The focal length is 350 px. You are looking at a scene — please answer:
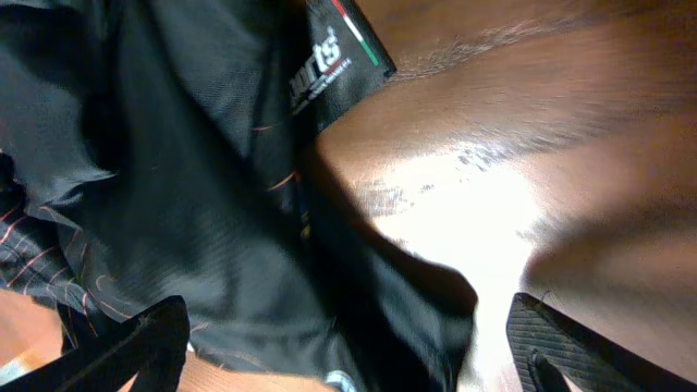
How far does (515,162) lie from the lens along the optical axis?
0.087 m

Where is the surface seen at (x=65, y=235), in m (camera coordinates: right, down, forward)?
(-0.189, 0.028, 0.237)

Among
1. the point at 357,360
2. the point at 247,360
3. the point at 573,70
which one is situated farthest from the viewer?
the point at 247,360

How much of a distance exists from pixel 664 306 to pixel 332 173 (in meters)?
0.094

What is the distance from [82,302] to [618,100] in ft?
1.082

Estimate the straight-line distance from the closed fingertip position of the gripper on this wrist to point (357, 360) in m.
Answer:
0.038

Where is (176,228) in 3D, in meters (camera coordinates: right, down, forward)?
(-0.061, 0.012, 0.128)

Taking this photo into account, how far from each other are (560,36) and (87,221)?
0.203m

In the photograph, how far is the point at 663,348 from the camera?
3.50 inches

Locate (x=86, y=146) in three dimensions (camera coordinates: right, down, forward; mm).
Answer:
(-98, -18, 132)

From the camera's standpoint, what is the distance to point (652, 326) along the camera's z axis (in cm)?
8.8

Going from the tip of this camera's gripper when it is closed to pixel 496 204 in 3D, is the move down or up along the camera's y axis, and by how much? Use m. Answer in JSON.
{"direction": "up", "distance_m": 0.032}

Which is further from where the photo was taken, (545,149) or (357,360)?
(357,360)

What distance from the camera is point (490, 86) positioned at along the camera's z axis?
83 millimetres

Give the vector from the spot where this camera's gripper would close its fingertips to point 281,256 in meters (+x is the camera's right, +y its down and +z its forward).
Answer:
(-0.021, -0.014, 0.022)

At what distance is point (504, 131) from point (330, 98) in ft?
0.161

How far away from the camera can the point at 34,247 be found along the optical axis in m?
0.246

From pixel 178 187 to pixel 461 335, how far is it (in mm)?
110

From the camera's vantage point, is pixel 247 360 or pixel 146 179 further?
pixel 247 360

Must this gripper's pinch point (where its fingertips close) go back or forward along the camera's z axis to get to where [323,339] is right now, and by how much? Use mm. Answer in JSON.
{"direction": "forward", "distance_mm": 31}

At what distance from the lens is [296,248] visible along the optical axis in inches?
4.69

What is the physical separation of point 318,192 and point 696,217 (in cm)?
9.9

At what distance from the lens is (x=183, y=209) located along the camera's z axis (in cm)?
12.5

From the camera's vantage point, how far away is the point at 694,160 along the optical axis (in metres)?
0.070

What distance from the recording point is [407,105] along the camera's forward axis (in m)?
0.095

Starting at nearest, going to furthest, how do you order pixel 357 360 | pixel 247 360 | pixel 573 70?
pixel 573 70 < pixel 357 360 < pixel 247 360
